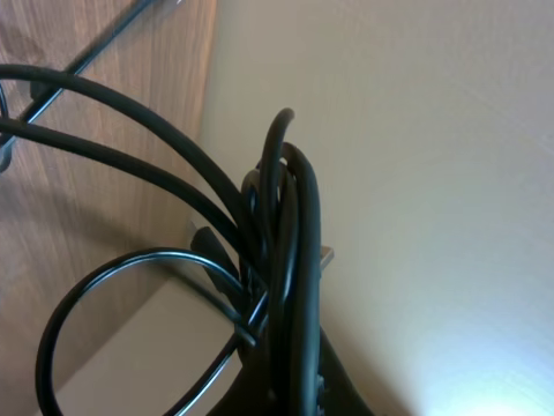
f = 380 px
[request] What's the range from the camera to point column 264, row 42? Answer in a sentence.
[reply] It's 43.7 centimetres away.
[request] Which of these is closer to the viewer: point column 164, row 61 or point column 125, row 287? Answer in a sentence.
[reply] Point column 164, row 61 is in front.
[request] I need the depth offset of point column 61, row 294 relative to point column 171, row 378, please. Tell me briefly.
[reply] About -31.1 centimetres.
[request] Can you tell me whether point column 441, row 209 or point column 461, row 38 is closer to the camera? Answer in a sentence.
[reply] Point column 461, row 38 is the nearer one.
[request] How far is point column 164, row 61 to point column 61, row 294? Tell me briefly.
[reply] Looks like 35.3 centimetres.
